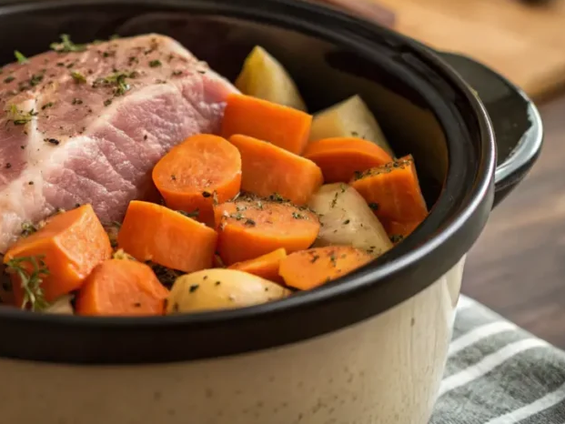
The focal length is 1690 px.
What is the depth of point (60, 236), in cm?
69.4
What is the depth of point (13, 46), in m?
0.81
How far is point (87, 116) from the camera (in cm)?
74.6
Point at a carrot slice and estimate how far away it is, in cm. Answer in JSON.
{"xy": [61, 252], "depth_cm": 68.9}
